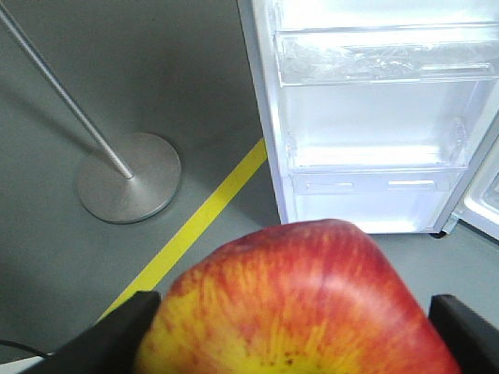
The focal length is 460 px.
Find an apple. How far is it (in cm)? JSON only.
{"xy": [293, 343], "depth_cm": 8.8}
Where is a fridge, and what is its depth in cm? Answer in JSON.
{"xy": [404, 108], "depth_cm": 69.5}
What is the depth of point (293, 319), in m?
0.089
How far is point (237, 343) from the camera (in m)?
0.087
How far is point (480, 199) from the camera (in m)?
1.094
